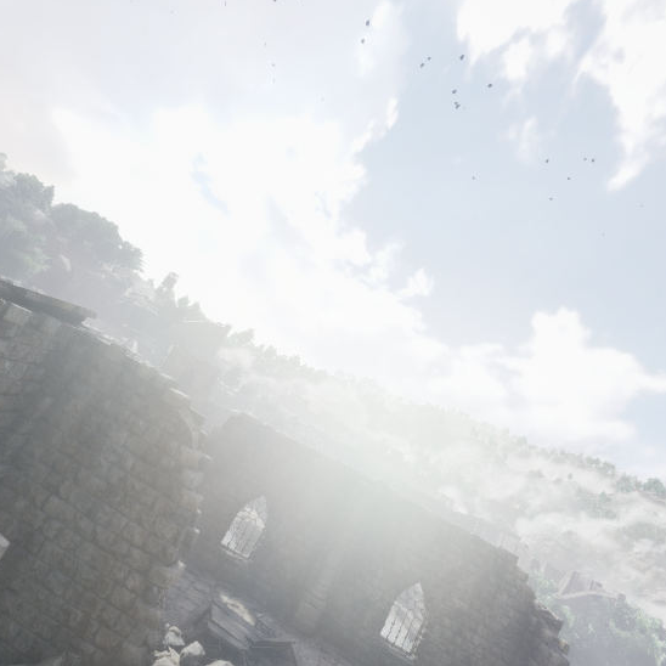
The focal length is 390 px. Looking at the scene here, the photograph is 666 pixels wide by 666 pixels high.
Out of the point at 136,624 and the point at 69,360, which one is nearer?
the point at 136,624

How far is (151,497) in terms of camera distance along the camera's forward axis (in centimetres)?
968

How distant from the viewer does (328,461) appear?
19034mm

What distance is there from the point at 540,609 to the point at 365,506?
29.6ft

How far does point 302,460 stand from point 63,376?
454 inches

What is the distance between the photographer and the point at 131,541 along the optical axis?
370 inches

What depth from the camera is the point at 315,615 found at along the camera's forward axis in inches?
653

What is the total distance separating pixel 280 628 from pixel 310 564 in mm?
2714

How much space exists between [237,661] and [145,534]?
21.6ft

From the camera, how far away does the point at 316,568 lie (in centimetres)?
1751

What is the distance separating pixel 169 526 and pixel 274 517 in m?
9.81

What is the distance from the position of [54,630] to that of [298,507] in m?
10.8

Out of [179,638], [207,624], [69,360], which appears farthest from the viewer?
[207,624]

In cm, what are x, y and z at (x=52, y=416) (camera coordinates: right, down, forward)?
(-728, 219, 1032)

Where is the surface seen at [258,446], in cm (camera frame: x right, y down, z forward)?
(-367, 565, 1924)

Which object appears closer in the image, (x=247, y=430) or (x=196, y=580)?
(x=196, y=580)

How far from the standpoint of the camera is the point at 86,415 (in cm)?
1032

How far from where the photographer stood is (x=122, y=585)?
915 cm

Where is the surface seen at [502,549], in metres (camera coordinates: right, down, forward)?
(7.98, 10.23, 17.92)

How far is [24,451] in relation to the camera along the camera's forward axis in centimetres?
1003

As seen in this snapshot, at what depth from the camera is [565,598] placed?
6072 centimetres

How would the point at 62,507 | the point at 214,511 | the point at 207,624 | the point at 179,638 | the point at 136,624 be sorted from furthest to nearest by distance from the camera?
the point at 214,511 → the point at 207,624 → the point at 179,638 → the point at 62,507 → the point at 136,624
